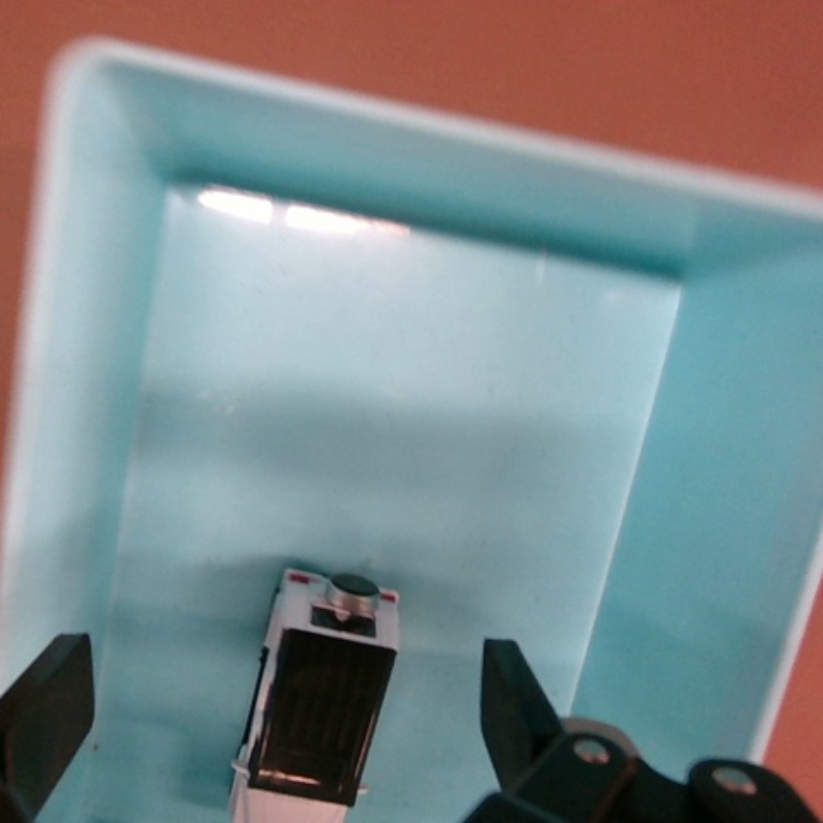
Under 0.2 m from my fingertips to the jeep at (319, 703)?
Yes.

